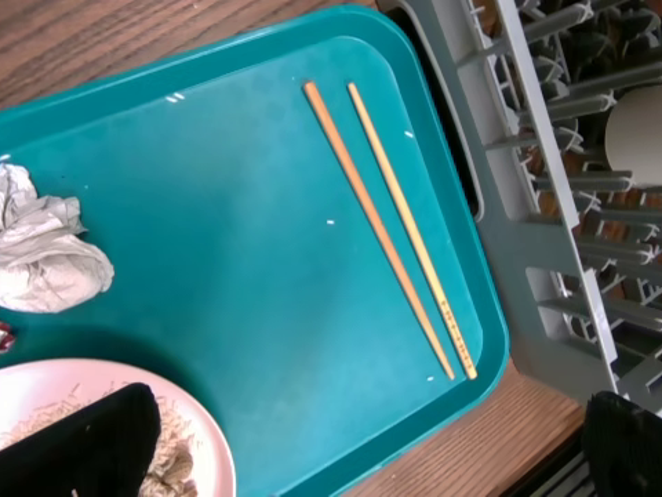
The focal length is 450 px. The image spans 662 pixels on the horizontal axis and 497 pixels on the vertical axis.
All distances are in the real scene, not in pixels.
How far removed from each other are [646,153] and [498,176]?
11.2cm

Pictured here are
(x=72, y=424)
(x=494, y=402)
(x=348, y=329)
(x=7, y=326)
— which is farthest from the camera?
(x=494, y=402)

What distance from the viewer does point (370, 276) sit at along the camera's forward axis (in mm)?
318

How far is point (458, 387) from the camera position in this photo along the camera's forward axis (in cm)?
34.9

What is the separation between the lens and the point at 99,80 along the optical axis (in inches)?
9.76

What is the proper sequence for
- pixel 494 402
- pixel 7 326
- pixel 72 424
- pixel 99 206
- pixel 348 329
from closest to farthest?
pixel 72 424 < pixel 7 326 < pixel 99 206 < pixel 348 329 < pixel 494 402

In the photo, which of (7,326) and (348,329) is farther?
(348,329)

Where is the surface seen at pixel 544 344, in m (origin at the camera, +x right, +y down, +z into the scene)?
(0.159, 0.071, 0.319)

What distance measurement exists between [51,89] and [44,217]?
2.92 inches

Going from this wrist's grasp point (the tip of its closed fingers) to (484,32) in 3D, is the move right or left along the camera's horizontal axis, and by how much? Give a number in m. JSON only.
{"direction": "right", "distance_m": 0.078}

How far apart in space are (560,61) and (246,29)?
0.760 ft

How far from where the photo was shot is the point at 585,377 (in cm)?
29.2

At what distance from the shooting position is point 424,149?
314 millimetres

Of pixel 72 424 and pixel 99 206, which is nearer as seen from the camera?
pixel 72 424

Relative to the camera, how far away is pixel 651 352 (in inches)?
13.22

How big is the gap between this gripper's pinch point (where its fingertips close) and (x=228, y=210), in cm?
21.2

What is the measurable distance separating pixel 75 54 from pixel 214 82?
7.3cm

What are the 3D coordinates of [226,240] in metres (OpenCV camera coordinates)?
(-0.065, -0.005, 0.289)

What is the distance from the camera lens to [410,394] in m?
0.34

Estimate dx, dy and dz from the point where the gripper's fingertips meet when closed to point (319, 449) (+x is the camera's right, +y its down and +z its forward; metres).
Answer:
(-0.016, 0.112, 0.231)

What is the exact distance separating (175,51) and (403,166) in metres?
0.16

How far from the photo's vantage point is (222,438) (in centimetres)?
28.2

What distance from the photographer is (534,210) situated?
0.27m

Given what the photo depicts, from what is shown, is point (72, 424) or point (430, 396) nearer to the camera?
point (72, 424)

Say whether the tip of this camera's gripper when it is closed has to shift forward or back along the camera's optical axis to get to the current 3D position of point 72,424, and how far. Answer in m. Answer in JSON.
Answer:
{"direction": "back", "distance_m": 0.019}

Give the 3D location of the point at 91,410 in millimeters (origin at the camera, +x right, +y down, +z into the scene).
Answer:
(-41, 28, 81)

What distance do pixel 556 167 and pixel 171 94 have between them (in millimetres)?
222
